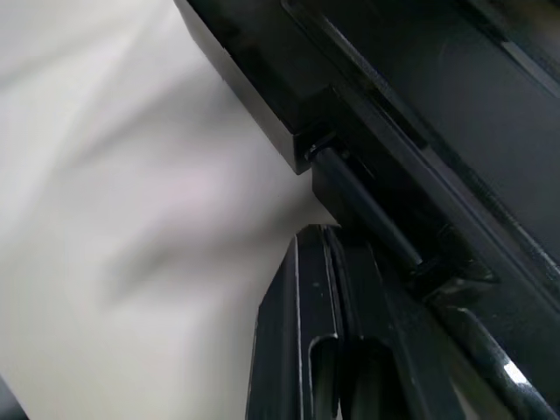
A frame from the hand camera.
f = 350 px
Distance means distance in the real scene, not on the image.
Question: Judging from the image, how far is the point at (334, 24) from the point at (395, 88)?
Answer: 21 mm

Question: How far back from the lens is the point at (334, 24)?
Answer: 77 mm

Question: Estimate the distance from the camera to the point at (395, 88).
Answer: 72 mm

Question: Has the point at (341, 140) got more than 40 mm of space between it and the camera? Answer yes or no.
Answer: yes

